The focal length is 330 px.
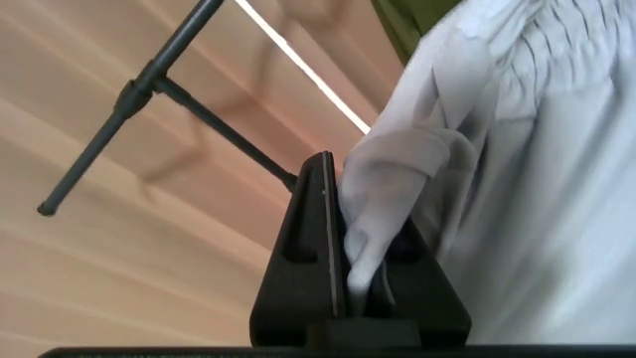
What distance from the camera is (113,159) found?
0.62m

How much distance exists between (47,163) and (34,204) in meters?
0.10

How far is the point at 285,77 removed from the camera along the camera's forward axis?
2.123ft

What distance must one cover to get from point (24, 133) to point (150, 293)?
0.49 meters

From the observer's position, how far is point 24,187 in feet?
2.11

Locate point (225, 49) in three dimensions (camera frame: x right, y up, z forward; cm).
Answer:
(-17.0, 24.5, 61.2)

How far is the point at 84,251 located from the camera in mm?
745

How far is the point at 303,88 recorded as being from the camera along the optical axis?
665 millimetres

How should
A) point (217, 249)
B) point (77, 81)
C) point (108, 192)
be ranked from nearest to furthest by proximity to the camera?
point (77, 81) → point (108, 192) → point (217, 249)

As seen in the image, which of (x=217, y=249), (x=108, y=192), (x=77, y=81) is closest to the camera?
(x=77, y=81)

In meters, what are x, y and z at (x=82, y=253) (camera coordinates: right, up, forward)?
(-0.538, -0.170, 0.747)

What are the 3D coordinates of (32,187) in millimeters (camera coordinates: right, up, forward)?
(-568, -16, 647)

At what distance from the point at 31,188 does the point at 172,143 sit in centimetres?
28.8

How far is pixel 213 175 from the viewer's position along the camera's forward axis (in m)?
0.74

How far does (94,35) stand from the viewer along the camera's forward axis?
50.6 centimetres

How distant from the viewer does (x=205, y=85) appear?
633 millimetres

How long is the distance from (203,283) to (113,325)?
0.26m

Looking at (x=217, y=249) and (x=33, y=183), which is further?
(x=217, y=249)

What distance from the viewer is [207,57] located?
0.63m

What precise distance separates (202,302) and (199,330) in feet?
0.41

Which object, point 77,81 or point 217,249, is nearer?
point 77,81

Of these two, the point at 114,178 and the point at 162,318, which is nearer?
the point at 114,178

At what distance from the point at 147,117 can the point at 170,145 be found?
0.07 m
